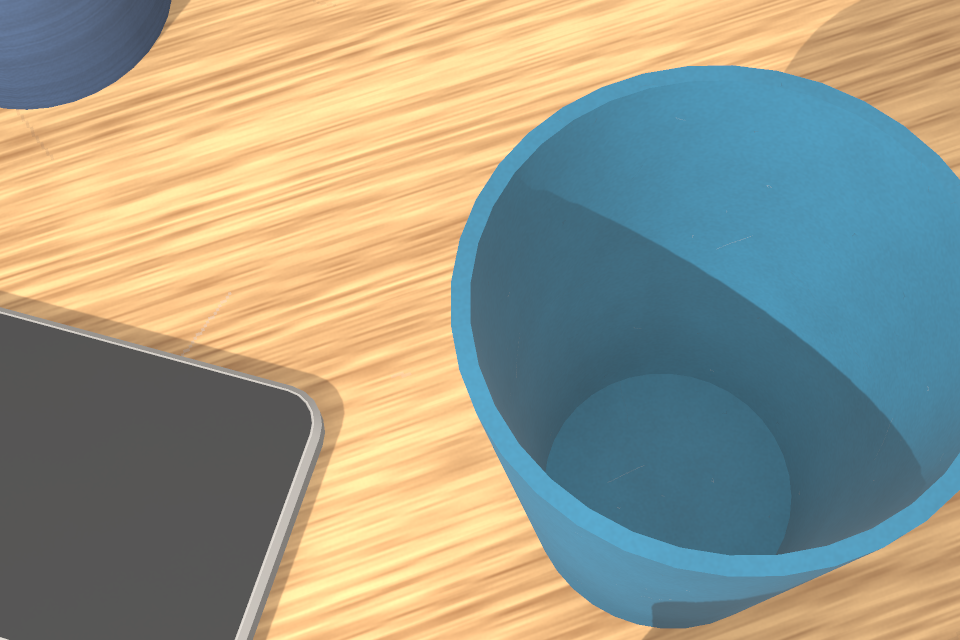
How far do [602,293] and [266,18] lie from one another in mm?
138

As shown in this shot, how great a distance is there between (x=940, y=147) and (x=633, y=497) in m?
0.120

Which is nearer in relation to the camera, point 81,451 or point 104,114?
point 81,451

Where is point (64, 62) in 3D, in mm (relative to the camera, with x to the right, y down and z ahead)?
(-102, -63, 324)

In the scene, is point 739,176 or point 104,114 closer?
point 739,176

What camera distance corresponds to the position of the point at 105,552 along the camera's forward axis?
28.1 centimetres

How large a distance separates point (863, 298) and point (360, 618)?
0.407 ft

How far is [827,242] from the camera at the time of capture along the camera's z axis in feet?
0.783

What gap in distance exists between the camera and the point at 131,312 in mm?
313

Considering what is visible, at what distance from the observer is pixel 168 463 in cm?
28.9

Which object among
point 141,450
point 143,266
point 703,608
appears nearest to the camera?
point 703,608

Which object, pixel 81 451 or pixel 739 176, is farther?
pixel 81 451

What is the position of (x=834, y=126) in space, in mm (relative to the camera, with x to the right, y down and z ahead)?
(58, -32, 217)

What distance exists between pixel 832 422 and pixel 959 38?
0.429ft

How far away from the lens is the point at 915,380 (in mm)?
225

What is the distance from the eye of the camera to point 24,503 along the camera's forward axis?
0.286m

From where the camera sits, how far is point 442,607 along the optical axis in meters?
0.282

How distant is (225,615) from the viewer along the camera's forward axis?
0.275 metres

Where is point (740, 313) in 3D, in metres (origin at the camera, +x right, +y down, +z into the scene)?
(0.053, -0.001, 0.271)

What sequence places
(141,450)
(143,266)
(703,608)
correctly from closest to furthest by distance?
(703,608)
(141,450)
(143,266)

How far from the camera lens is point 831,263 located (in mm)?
241

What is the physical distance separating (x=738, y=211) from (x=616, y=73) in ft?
0.337
